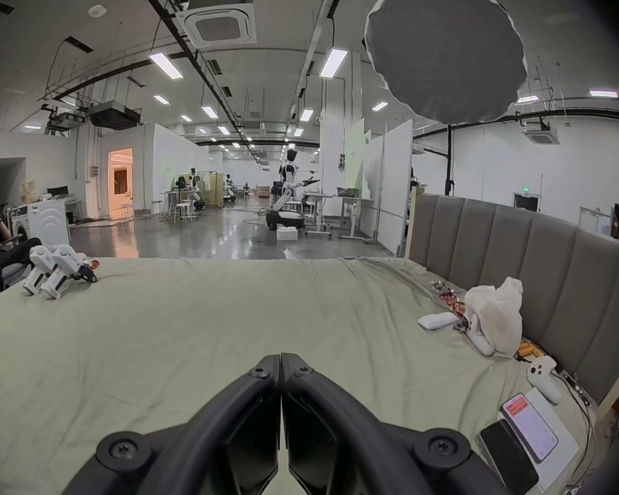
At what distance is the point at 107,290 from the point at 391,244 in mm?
3004

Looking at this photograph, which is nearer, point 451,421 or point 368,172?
point 451,421

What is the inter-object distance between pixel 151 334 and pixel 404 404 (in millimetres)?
542

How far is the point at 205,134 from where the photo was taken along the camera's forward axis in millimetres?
6437

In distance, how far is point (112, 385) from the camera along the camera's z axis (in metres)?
0.240

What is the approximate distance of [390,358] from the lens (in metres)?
0.418

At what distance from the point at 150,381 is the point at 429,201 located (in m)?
1.170

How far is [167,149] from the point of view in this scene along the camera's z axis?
575.0cm

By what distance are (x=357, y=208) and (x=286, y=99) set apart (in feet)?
16.089

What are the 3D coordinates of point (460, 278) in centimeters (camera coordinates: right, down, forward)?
(59.6, 11.4, 75.9)

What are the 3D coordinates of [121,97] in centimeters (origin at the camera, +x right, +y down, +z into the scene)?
(-527.4, -453.6, 401.0)

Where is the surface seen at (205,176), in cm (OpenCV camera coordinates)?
(-314.5, -222.9, 623.3)

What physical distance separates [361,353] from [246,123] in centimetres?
801.2

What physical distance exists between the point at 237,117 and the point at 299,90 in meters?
2.444

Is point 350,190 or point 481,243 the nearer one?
point 481,243

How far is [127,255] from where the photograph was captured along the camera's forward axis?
2487 mm

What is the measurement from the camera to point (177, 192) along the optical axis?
522.1cm

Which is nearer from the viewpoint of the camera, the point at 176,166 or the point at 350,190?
the point at 350,190

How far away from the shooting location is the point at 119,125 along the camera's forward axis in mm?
4440

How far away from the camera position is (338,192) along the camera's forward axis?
12.455 feet

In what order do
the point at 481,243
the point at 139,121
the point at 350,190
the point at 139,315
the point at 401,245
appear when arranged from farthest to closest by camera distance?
the point at 139,121, the point at 350,190, the point at 401,245, the point at 481,243, the point at 139,315

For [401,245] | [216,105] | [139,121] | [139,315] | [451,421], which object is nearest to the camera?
[451,421]

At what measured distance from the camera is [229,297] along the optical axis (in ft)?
2.086
